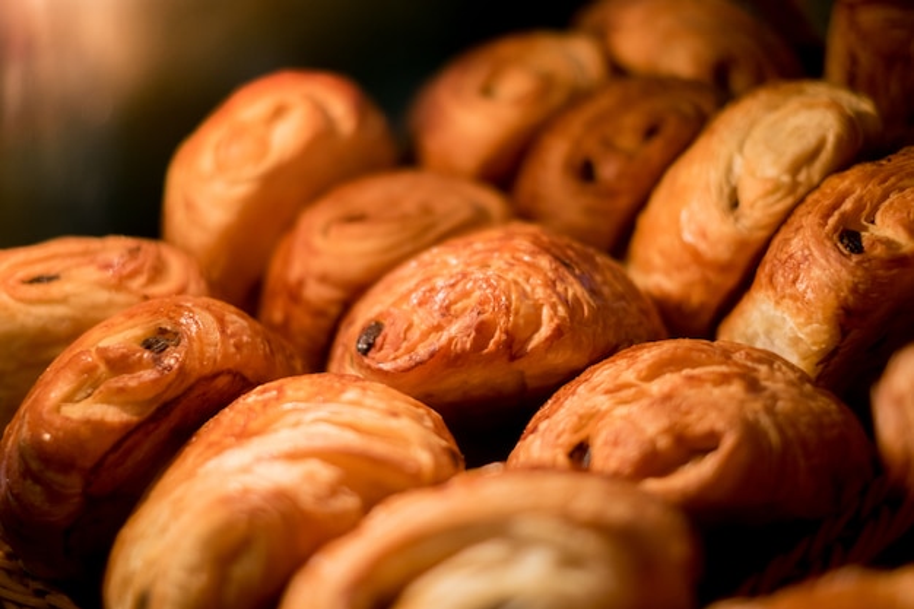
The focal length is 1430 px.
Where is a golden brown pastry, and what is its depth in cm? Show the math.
Location: (705, 433)
Opposite edges: (542, 409), (875, 459)
Size in pixels = sqrt((875 - 542)^2 + (459 - 409)^2) = 337 px
Actual size ≈ 8.3 cm
Depth = focal length * actual size / size in pixels = 1430 * 8.3 / 337 = 35.2 cm
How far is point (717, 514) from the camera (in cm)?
34.6
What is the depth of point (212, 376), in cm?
39.4
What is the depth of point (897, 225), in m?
0.388
